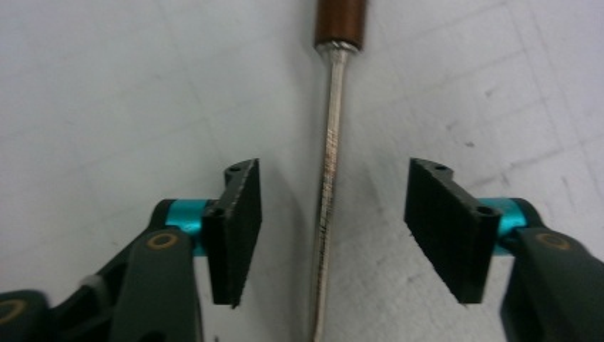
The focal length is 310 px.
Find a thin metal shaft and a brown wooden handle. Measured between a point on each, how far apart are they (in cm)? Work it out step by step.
Thin metal shaft: pixel (338, 50), depth ≈ 10.0 cm
Brown wooden handle: pixel (345, 32), depth ≈ 9.5 cm
Offset across the image ≈ 0.4 cm
Depth offset = 10.0 - 9.5 = 0.5 cm
Distance = √(offset across the image² + depth offset²) = √(0.4² + 0.5²) = 0.6 cm
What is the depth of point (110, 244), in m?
0.111
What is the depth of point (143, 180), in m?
0.111
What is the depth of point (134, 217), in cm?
11.1
